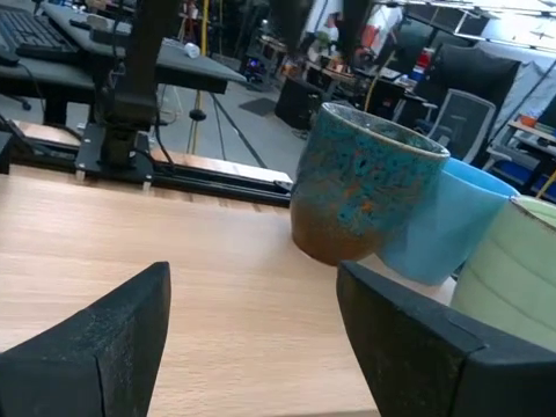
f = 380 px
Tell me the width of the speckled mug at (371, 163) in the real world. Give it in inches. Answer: Roughly 3.6 inches.
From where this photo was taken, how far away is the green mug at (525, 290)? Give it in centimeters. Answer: It's about 22.3 centimeters away.
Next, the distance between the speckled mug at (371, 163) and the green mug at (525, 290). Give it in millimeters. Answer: About 118 millimeters apart.
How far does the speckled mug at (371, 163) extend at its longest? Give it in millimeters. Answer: Probably 134 millimeters.
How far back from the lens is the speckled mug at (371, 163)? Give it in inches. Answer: Maybe 9.9 inches.
